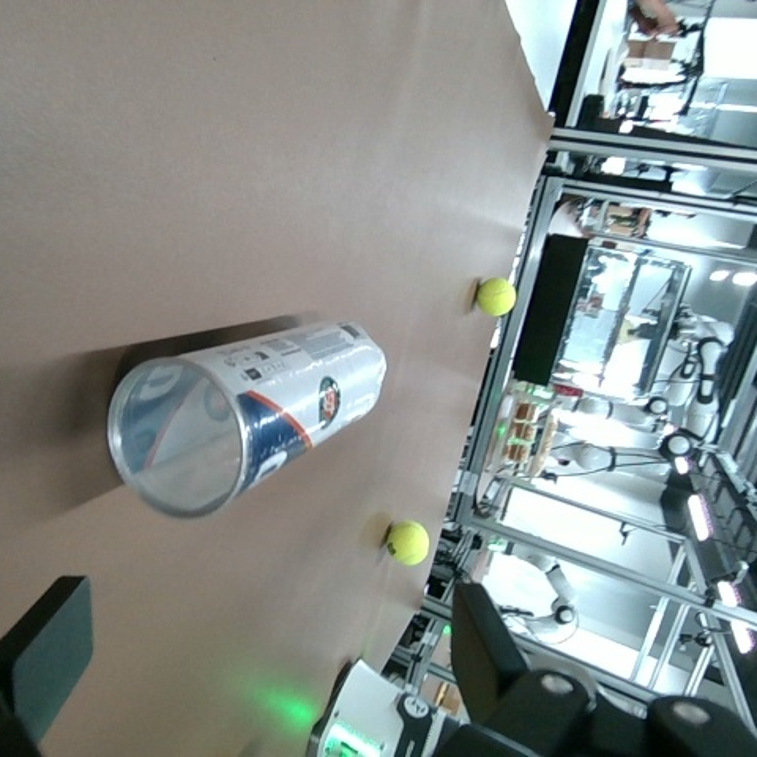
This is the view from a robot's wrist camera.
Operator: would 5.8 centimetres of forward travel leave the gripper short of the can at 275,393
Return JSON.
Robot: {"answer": true}
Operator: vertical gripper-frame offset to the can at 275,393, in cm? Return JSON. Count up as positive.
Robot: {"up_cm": 4.7}
